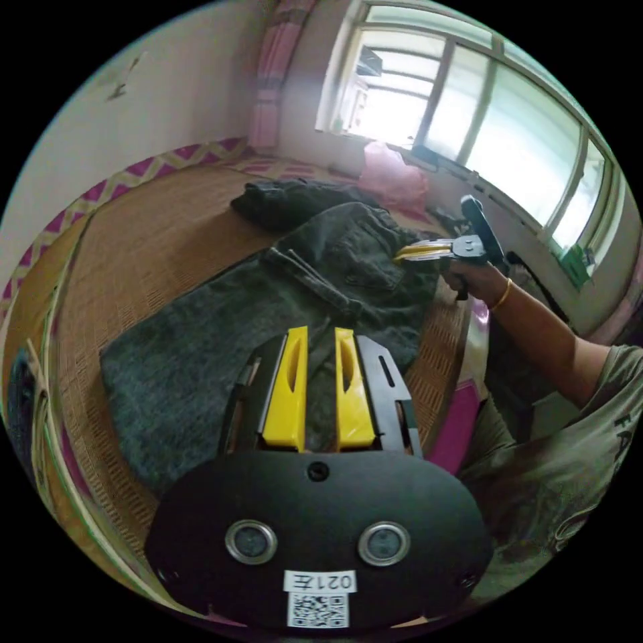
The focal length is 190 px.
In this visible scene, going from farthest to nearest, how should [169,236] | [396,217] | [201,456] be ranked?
1. [396,217]
2. [169,236]
3. [201,456]

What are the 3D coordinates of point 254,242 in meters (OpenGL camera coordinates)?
(-0.172, 0.211, -0.421)

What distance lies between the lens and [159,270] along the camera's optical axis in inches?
12.51

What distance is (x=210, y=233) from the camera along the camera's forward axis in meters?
0.422

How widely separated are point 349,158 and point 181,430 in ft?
5.686

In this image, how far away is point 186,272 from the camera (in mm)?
329

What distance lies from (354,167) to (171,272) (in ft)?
4.831

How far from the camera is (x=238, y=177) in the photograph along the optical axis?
0.779m

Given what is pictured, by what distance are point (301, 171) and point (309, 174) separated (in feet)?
0.261

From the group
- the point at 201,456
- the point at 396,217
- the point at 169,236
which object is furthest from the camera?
the point at 396,217

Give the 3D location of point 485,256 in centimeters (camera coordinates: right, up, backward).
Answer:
(27.1, 12.2, -24.0)

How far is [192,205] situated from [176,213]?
0.254ft

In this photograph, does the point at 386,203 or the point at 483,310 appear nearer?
the point at 483,310

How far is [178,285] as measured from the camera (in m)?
0.304

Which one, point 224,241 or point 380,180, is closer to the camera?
point 224,241

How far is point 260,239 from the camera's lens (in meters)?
0.432

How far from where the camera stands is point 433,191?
3.181ft

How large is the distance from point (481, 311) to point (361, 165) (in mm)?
1353

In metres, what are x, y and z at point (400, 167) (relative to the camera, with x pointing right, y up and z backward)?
(0.406, 0.867, -0.759)

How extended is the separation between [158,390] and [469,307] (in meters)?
0.674

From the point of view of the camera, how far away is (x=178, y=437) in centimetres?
16.6

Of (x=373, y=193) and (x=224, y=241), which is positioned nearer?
(x=224, y=241)

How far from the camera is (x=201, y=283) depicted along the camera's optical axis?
1.020ft
